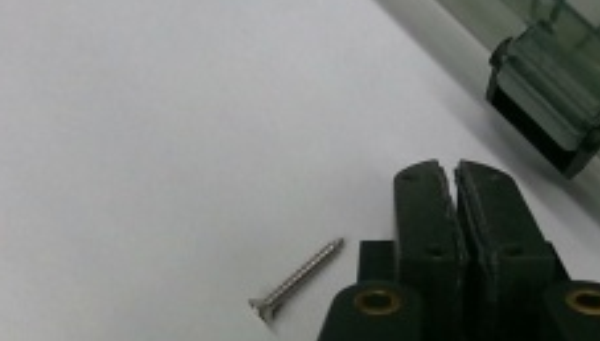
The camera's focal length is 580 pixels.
> Please tell me whether the spot at [48, 215] or the spot at [551, 310] is farther from the camera.
spot at [48, 215]
> Depth to the spot at [421, 93], please. Use cm. Digits only.
13.4
> Okay, the spot at [48, 154] versus the spot at [556, 278]: which one's closer to the camera?
spot at [556, 278]
> The spot at [231, 149] to the spot at [421, 93], how far in cm? Digits only.
4.7
> Which is nearer in depth, the spot at [231, 149] or the spot at [585, 133]?
spot at [585, 133]
